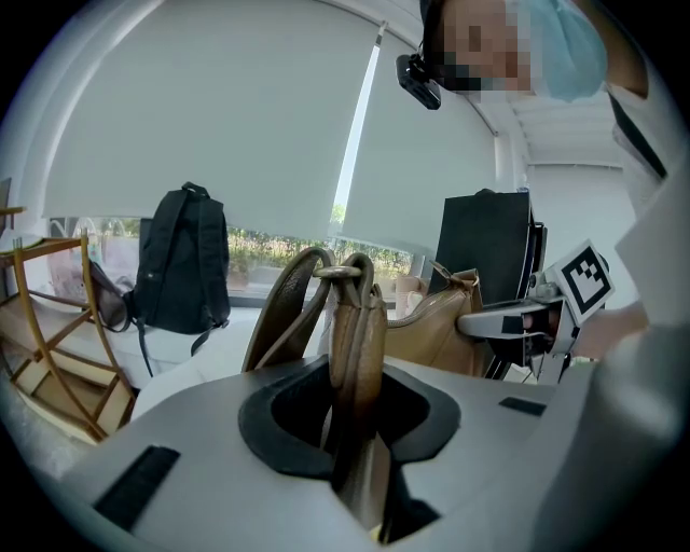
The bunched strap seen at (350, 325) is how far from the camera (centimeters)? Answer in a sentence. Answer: The bunched strap seen at (350, 325) appears at a camera distance of 8.4 cm.
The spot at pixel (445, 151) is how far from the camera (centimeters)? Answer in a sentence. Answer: The spot at pixel (445, 151) appears at a camera distance of 89.9 cm.
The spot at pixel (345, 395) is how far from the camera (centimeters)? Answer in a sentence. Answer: The spot at pixel (345, 395) appears at a camera distance of 7.6 cm.
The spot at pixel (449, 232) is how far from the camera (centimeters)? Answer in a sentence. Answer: The spot at pixel (449, 232) appears at a camera distance of 63.2 cm.
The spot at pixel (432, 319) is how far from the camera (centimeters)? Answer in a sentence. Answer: The spot at pixel (432, 319) appears at a camera distance of 16.1 cm.
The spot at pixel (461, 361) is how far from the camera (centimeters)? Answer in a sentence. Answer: The spot at pixel (461, 361) appears at a camera distance of 16.3 cm.
